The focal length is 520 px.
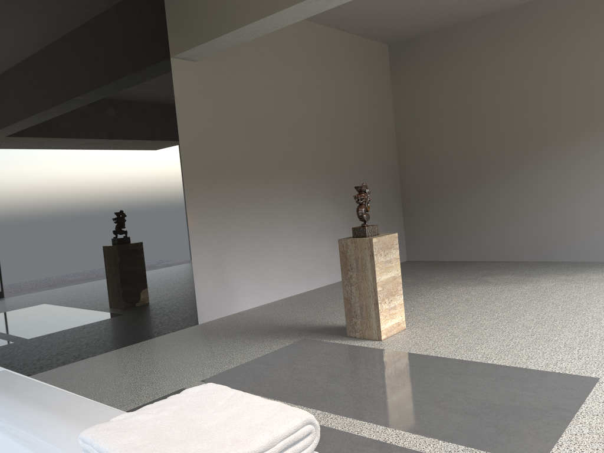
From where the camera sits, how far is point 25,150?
3.54m

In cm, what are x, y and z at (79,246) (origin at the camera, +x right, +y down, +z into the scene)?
(-161, 19, 379)

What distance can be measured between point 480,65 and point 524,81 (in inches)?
23.0

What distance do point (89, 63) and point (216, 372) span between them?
2.47 m

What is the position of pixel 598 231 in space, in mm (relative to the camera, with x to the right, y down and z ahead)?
(3258, 113, 5749)

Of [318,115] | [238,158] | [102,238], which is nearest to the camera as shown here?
[102,238]

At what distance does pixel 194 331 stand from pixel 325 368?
1.62 m

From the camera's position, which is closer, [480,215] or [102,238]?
[102,238]

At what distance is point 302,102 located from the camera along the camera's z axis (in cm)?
577

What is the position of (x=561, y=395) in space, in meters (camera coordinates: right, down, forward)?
(1.18, 0.79, 2.38)

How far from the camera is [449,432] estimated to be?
2.13 m

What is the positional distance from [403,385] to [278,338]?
4.45 ft

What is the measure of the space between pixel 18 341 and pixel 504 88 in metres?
5.65

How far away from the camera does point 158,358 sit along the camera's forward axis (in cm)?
361

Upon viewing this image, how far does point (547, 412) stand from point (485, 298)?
233 centimetres

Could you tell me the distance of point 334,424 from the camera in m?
2.30

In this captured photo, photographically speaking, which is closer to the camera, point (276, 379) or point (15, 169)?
point (276, 379)

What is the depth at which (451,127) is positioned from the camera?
22.1 feet

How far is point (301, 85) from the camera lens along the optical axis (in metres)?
5.77

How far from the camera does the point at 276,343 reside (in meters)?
3.71

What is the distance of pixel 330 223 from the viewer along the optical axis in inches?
238

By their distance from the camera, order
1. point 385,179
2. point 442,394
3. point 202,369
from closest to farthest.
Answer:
point 442,394
point 202,369
point 385,179

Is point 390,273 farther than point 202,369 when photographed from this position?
Yes
